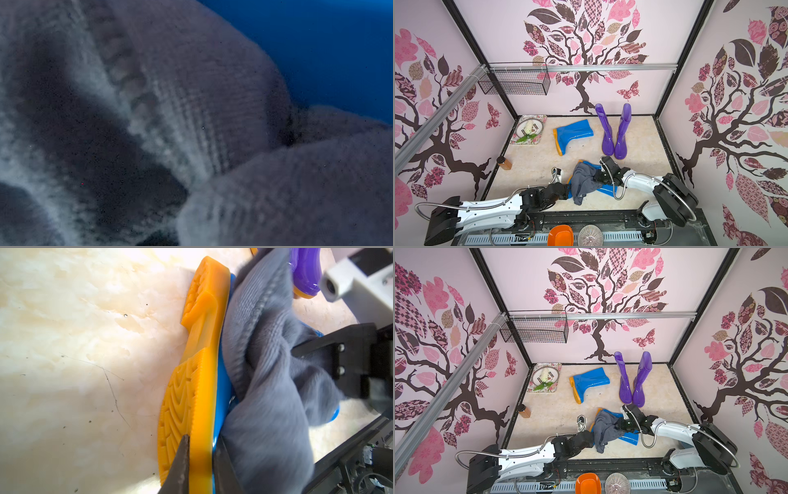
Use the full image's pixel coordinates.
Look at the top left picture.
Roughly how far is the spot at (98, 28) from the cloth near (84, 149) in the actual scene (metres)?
0.025 m
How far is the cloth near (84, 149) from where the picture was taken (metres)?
0.085 m
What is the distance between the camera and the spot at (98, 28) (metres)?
0.077 m
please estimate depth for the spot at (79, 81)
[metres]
0.081 m
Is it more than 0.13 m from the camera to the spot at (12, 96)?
no
